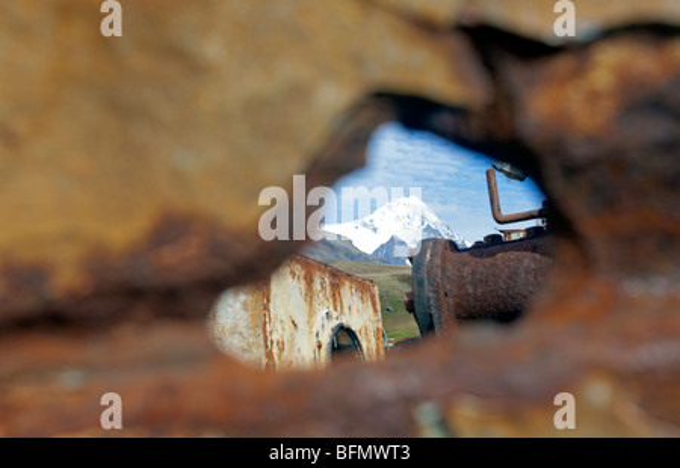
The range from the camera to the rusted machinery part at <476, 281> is 480 centimetres.
